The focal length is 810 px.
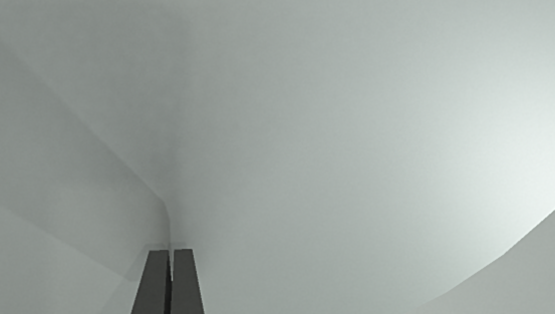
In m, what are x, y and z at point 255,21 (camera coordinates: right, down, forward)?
(-0.003, -0.019, 0.113)

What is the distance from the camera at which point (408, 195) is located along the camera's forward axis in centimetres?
13.5

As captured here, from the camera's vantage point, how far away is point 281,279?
14.3 centimetres

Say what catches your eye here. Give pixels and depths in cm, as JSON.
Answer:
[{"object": "plate", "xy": [240, 123], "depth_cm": 12.3}]

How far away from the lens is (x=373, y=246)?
0.462 feet

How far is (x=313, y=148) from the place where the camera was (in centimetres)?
12.7

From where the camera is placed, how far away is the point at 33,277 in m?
0.136

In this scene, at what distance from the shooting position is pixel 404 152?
0.129 metres

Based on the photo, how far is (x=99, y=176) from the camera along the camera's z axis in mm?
125

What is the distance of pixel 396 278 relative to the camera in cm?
14.6
